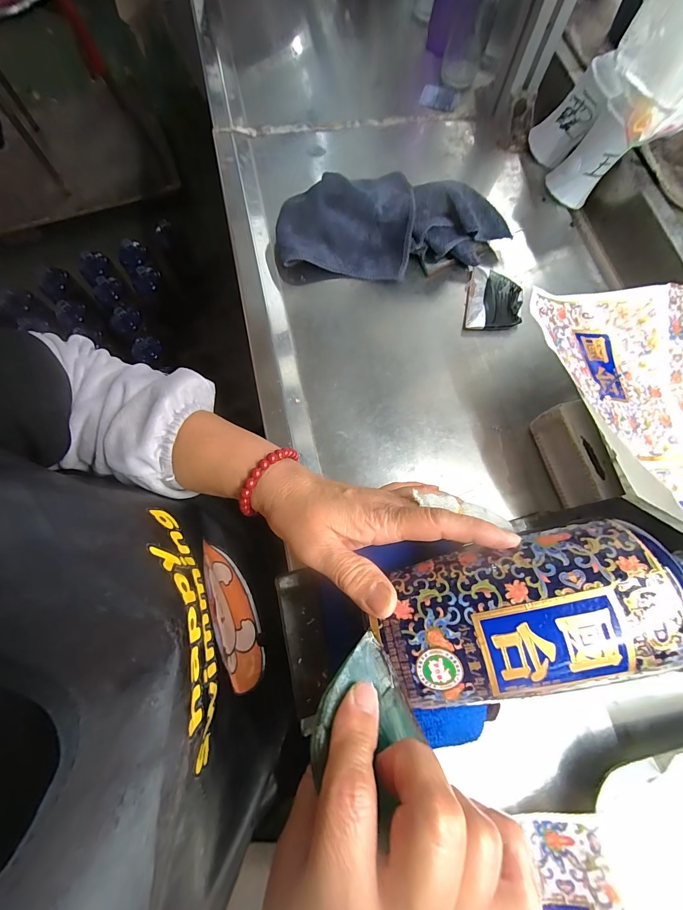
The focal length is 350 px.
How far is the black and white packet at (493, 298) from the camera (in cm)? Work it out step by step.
Edges: (481, 266), (481, 331)
Actual span ~ 7.2 cm
Span in pixels = 331 - 266 = 65 px
Depth = focal length * actual span / span in pixels = 350 * 7.2 / 65 = 38.8 cm
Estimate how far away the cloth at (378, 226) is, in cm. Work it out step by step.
Edges: (275, 226), (508, 226)
Actual span ~ 25.5 cm
Span in pixels = 508 - 275 = 233 px
Depth = focal length * actual span / span in pixels = 350 * 25.5 / 233 = 38.3 cm
